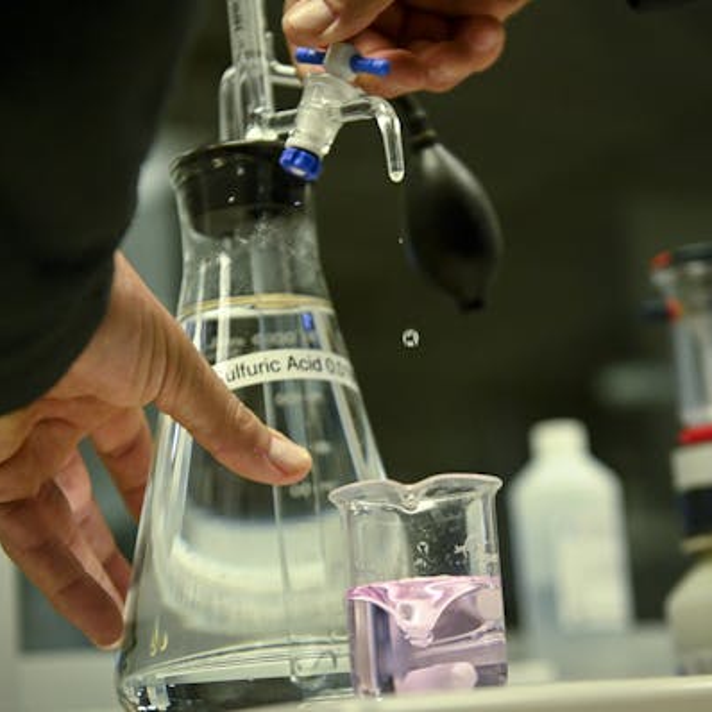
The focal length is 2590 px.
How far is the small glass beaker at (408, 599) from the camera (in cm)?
84.0
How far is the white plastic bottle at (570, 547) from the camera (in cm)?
149.2
